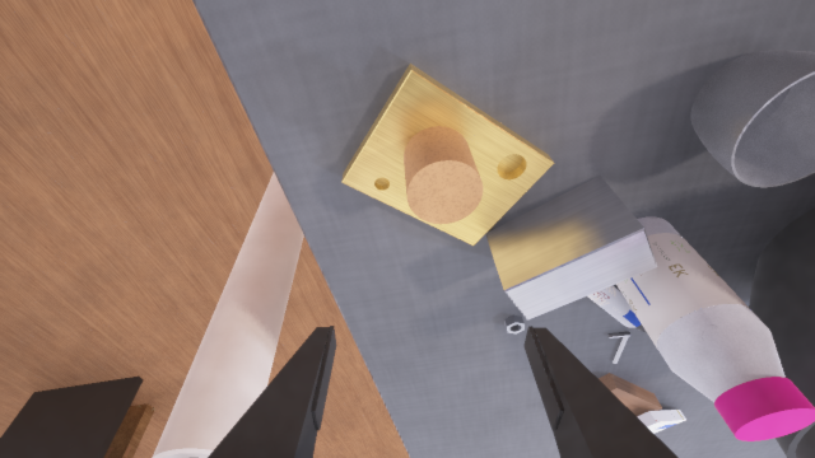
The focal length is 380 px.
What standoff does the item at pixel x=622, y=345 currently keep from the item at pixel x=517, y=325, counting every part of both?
75 mm
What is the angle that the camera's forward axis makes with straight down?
40 degrees
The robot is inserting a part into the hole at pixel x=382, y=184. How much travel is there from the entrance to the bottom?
5 mm
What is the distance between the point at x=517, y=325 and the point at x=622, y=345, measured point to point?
97 mm
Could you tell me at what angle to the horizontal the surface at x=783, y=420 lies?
0 degrees
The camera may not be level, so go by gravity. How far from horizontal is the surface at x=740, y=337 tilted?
68 degrees
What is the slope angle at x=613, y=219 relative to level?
90 degrees
